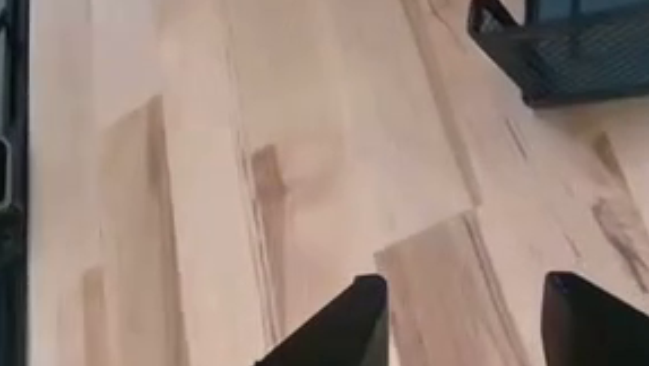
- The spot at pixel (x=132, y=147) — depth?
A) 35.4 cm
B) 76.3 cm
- A) 35.4 cm
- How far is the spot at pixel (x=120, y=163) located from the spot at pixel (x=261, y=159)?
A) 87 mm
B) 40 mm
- A) 87 mm
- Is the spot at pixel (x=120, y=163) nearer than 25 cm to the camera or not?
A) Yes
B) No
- B) No
